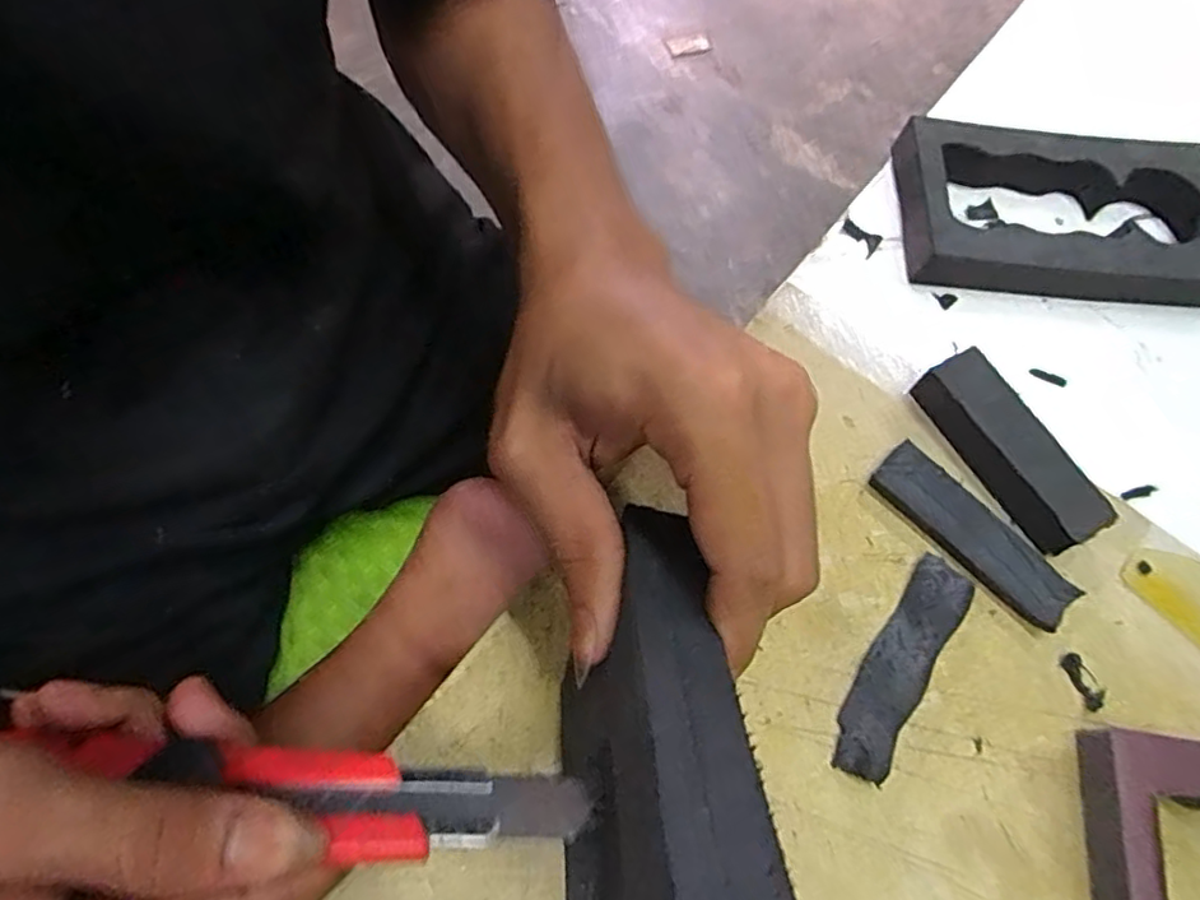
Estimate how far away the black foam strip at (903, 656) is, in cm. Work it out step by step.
Endpoints: (950, 565), (847, 773)
True span ≈ 8.2 cm
Span in pixels = √((950 − 847)² + (773 − 565)²) = 232 px
Focal length ≈ 710 px
Distance from the camera = focal length × true span / span in pixels = 710 × 8.2 / 232 = 25.1 cm
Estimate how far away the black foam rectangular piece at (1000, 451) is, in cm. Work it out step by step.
Endpoints: (936, 365), (1086, 541)
True span ≈ 9.1 cm
Span in pixels = √((1086 − 936)² + (541 − 365)²) = 231 px
Distance from the camera = focal length × true span / span in pixels = 710 × 9.1 / 231 = 28.0 cm
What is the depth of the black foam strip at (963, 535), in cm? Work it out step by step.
Endpoints: (883, 459), (1063, 615)
True span ≈ 9.0 cm
Span in pixels = √((1063 − 883)² + (615 − 459)²) = 238 px
Distance from the camera = focal length × true span / span in pixels = 710 × 9.0 / 238 = 26.8 cm
